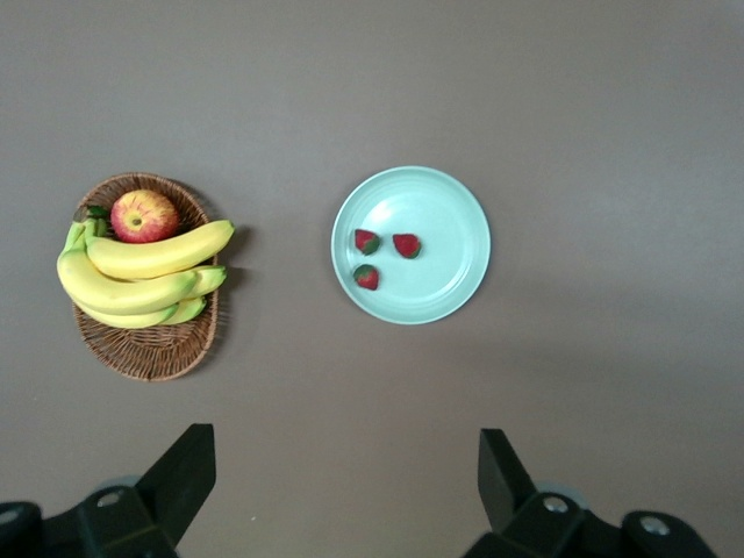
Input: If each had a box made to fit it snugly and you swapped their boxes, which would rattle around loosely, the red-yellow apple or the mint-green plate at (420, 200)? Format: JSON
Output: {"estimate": "the red-yellow apple"}
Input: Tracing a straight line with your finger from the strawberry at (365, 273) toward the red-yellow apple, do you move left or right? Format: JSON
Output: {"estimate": "left"}
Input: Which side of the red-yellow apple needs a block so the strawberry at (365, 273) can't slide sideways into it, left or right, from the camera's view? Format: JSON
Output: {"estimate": "right"}
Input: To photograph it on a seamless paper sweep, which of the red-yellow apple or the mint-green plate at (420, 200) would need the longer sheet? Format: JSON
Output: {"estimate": "the mint-green plate"}
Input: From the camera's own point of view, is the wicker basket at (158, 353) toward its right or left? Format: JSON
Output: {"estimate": "left"}
